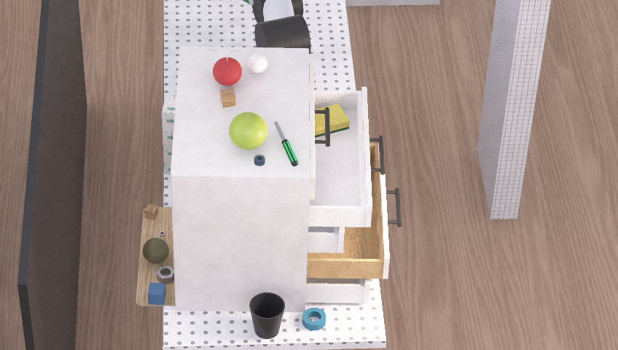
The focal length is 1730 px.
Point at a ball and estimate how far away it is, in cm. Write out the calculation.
Position in the image: (155, 250)
Edges: (143, 250), (168, 250)
Size in the image = 168 - 143 = 25 px
Real size ~ 6.0 cm
Distance from the camera = focal length * real size / size in the image = 1730 * 6.0 / 25 = 415.2 cm
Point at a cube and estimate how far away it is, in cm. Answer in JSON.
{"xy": [151, 211], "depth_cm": 420.2}
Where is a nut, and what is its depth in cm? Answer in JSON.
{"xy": [165, 271], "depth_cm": 408.2}
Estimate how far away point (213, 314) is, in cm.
400.2
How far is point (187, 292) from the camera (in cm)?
396.4
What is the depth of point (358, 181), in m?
3.952
